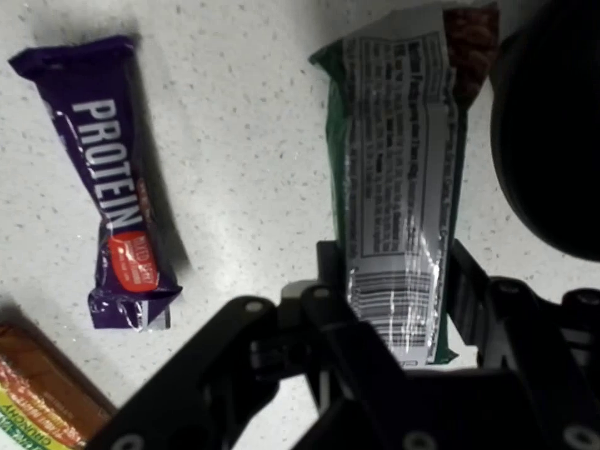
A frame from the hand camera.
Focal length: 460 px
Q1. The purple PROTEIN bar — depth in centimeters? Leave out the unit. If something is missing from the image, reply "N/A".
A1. 20.2

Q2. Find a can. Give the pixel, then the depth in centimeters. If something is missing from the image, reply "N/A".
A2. N/A

